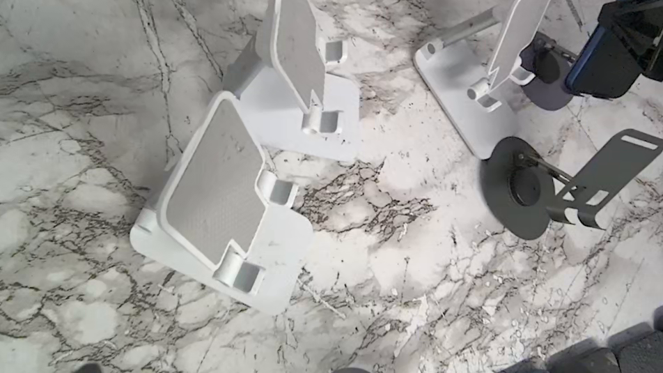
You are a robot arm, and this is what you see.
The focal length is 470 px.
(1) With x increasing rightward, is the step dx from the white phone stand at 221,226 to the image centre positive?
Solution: yes
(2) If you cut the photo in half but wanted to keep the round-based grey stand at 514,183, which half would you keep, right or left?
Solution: right
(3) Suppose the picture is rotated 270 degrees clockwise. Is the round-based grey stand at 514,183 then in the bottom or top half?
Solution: top
